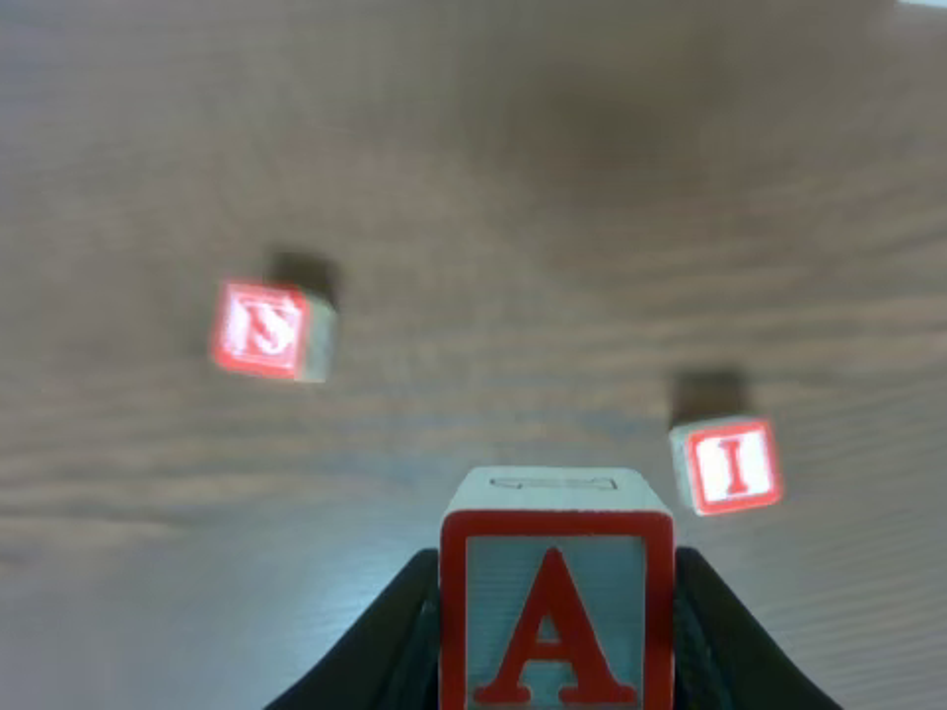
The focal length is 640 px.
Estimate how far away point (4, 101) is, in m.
0.262
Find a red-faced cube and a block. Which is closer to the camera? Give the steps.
Red-faced cube: pixel (273, 334), depth ≈ 22.8 cm
Block: pixel (557, 533), depth ≈ 7.9 cm
Depths: 7.9 < 22.8
Closer to the camera: block
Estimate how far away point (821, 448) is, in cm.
25.9
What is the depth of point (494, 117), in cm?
26.4
